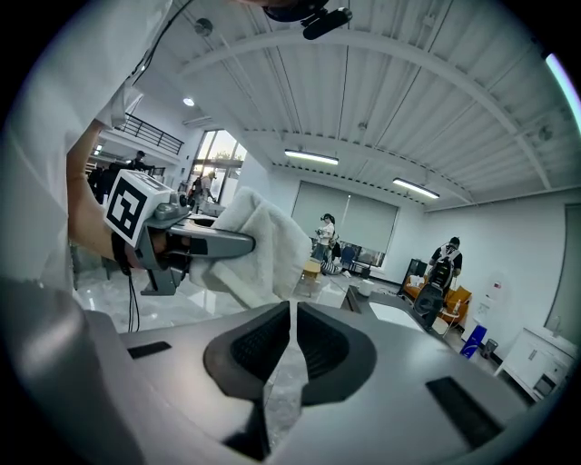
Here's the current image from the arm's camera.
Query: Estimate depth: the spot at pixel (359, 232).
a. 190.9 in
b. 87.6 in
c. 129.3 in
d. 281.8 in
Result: a
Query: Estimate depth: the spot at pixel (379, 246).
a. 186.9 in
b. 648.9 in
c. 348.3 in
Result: a
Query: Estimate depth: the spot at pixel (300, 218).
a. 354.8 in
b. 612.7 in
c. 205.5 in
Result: c
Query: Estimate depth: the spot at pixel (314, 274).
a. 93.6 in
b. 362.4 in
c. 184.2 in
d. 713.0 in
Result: a
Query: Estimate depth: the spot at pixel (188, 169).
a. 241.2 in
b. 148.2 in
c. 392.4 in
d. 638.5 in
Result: a
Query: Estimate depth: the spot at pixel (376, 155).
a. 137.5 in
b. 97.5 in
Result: b
